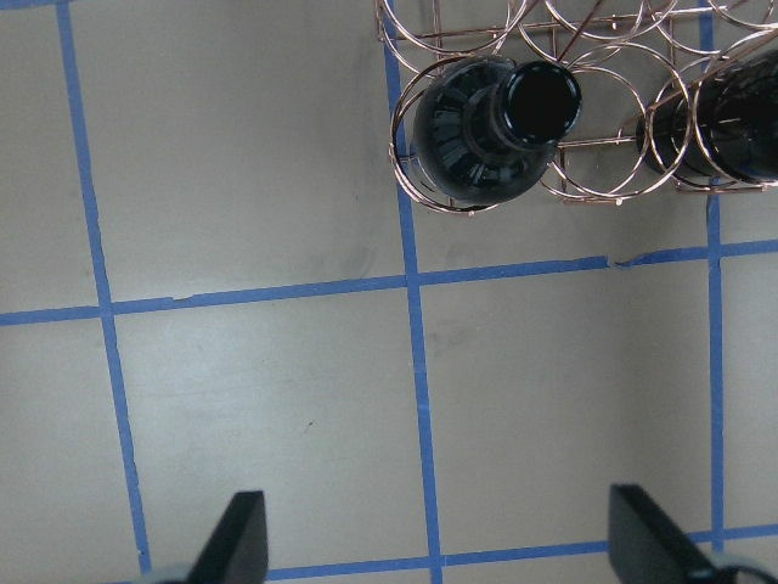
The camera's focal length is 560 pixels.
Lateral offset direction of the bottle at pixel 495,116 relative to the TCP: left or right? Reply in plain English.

That's right.

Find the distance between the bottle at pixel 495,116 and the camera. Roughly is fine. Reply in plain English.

Depth: 0.19 meters.

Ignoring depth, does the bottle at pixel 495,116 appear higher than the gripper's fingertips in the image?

Yes.

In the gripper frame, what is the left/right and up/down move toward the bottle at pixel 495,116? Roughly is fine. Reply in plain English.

Move 0.02 meters to the right and 0.11 meters up.

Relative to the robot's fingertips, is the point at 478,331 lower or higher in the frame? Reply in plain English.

In the frame, the point at 478,331 appears higher than the robot's fingertips.

